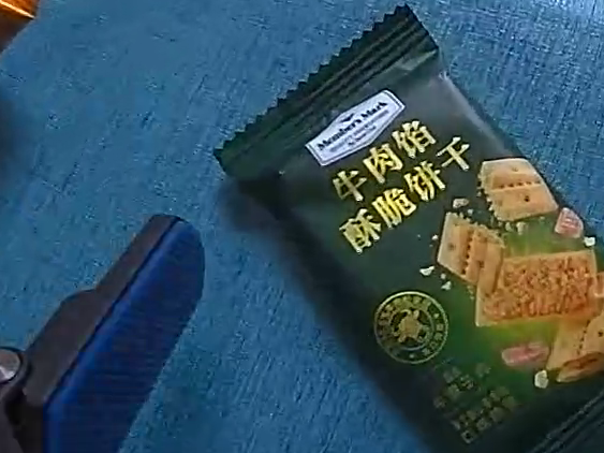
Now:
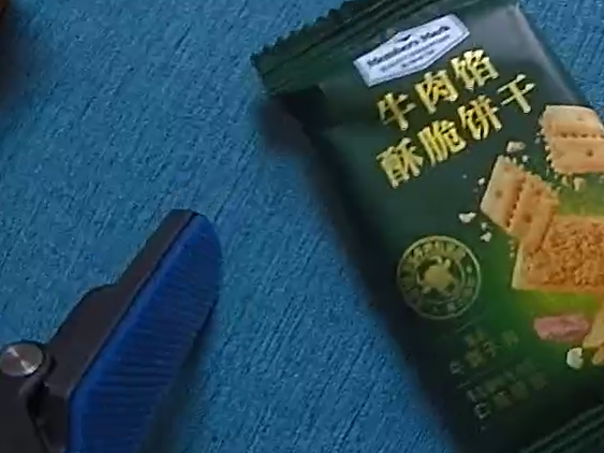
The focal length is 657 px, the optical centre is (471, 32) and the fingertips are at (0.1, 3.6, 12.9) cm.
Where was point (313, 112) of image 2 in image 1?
[276, 195]
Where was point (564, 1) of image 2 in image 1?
[490, 63]
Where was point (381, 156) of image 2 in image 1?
[343, 228]
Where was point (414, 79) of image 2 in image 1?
[362, 156]
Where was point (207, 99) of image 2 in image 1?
[174, 171]
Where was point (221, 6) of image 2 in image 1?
[181, 84]
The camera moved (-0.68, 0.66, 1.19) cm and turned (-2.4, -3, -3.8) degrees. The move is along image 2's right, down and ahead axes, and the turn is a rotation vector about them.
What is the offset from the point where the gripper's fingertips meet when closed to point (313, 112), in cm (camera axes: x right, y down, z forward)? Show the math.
Same point in image 1: (276, 195)
Lens distortion: too large to triangulate
Depth by eye ≈ 11.0 cm
Right of the camera = (x − centre x) × depth ÷ focal length = (313 − 471) × 11.0 ÷ 657 = -2.6 cm
Down from the camera = (y − centre y) × depth ÷ focal length = (112 − 32) × 11.0 ÷ 657 = 1.3 cm
From the fingertips = (right, down, depth) − fingertips = (-2.6, 1.3, 11.0) − (0.1, 3.6, 12.9) = (-2.7, -2.3, -1.9) cm
Is that point where the fingertips would close? no
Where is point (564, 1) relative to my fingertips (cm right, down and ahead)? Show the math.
Same point in image 1: (490, 63)
Lens distortion: small
Corrected for the turn = (490, 63) rotated by (2.4, 3, 3.8) degrees = (523, 38)
Shift in x = 523 − 564 = -41 px
Pixels from centre = 523 − 471 = 52 px
Depth = (focal length × move right − pixels from centre × move ahead) ÷ shift = (657 × (-0.68) − 52 × 1.19) ÷ (-41) = (-446.76 − 61.88) ÷ (-41) = -508.64 ÷ (-41) = 12.4 cm
Right of the camera = (x − centre x) × depth ÷ focal length = (564 − 471) × 12.4 ÷ 657 = 1.8 cm
Down from the camera = (y − centre y) × depth ÷ focal length = (1 − 32) × 12.4 ÷ 657 = -0.6 cm
From the fingertips = (right, down, depth) − fingertips = (1.8, -0.6, 12.4) − (0.1, 3.6, 12.9) = (1.7, -4.2, -0.5) cm
Is that point where the fingertips would close? no
